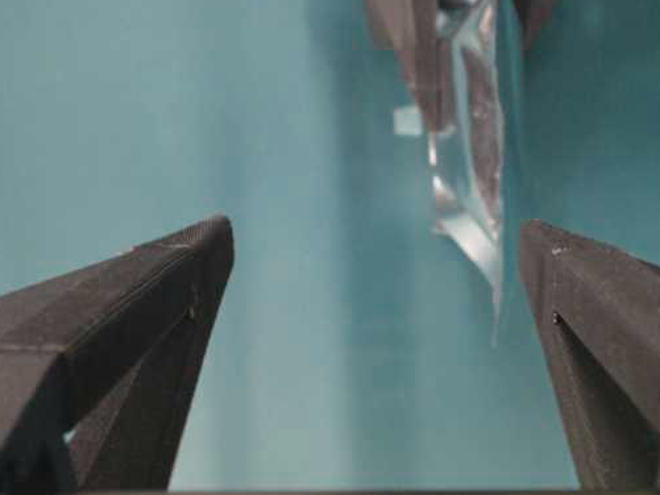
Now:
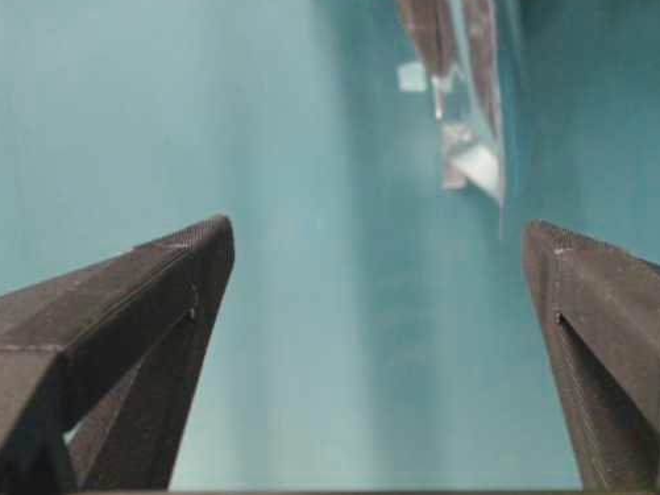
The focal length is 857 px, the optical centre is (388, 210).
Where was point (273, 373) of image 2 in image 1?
[255, 407]
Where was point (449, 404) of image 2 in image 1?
[427, 443]
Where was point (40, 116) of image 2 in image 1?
[27, 143]
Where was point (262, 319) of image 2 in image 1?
[246, 354]
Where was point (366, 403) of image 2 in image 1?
[346, 439]
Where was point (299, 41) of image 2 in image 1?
[295, 79]
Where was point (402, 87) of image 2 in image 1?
[398, 130]
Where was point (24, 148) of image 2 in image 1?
[10, 174]
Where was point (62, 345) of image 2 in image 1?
on the gripper
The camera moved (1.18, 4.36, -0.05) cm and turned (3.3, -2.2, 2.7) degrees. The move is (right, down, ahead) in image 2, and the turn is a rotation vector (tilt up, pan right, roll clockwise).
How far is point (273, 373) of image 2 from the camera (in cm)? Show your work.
Match in image 1: (255, 407)
Lens distortion: small
Without the rotation = (255, 407) rotated by (-3.3, 2.2, -2.7) degrees = (297, 464)
Parallax in y = 464 - 373 = 91 px
Pixels from centre = 464 - 210 = 254 px
Depth = (focal length · move down - pixels from centre · move ahead) / parallax = (857 · 4.36 - 254 · (-0.05)) / 91 = (3736.52 - (-12.7)) / 91 = 3749.22 / 91 = 41.2 cm
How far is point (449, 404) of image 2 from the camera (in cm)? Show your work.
Match in image 1: (427, 443)
Lens distortion: small
Without the rotation = (427, 443) rotated by (-3.3, 2.2, -2.7) degrees = (473, 495)
Parallax in y = 495 - 404 = 91 px
Pixels from centre = 495 - 210 = 285 px
Depth = (focal length · move down - pixels from centre · move ahead) / parallax = (857 · 4.36 - 285 · (-0.05)) / 91 = (3736.52 - (-14.25)) / 91 = 3750.77 / 91 = 41.2 cm
